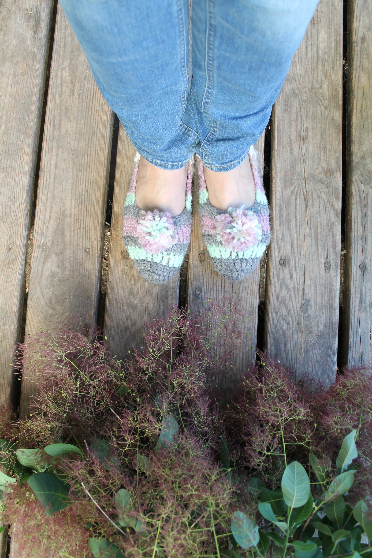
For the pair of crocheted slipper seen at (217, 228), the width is 8.6 inches.
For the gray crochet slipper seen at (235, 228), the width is 3.9 inches.
